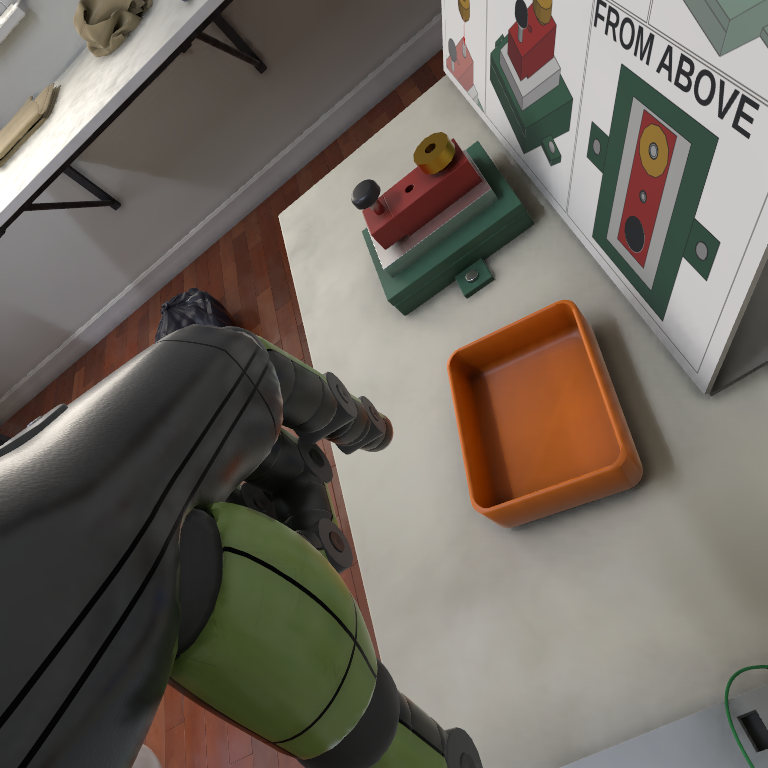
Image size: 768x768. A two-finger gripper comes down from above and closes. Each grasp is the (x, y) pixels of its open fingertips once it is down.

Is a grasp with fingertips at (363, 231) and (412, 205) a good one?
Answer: Yes

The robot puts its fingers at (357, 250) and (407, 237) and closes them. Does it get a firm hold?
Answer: No

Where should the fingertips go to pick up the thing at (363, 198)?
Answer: [[366, 238], [409, 196]]

